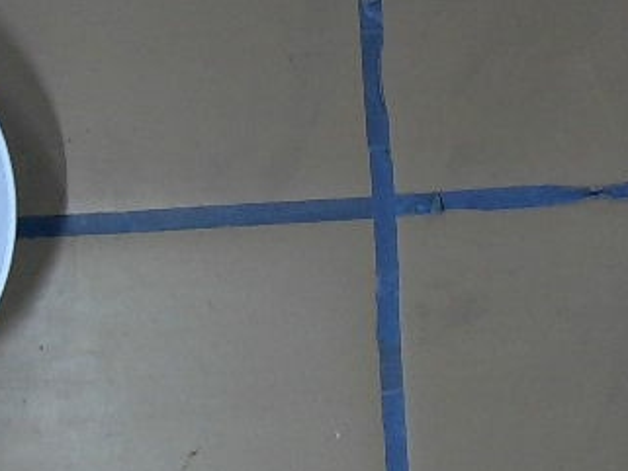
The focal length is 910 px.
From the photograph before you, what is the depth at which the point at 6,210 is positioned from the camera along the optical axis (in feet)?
1.30

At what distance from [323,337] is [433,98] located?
0.384ft

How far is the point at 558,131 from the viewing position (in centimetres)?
39.5

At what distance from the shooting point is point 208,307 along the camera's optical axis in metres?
0.41

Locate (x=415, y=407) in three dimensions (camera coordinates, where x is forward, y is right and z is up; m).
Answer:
(0.410, 0.046, -0.078)

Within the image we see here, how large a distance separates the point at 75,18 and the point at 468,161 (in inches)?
7.36

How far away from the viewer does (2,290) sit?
0.42 metres

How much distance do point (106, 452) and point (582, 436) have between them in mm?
218

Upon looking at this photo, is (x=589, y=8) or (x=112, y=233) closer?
(x=589, y=8)

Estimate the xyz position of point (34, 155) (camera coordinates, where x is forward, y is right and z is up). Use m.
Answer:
(0.418, -0.128, 0.037)

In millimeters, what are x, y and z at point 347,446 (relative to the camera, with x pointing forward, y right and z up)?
(415, 15, -97)

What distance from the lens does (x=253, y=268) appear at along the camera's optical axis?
412mm

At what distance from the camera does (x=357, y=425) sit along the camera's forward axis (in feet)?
1.36

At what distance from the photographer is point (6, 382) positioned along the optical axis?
0.43 meters

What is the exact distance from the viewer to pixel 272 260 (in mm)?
411

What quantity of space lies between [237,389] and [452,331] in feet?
0.33

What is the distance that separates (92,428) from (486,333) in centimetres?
18.7

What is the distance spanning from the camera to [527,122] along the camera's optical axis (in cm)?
39.6

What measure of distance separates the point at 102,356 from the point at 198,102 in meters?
0.12
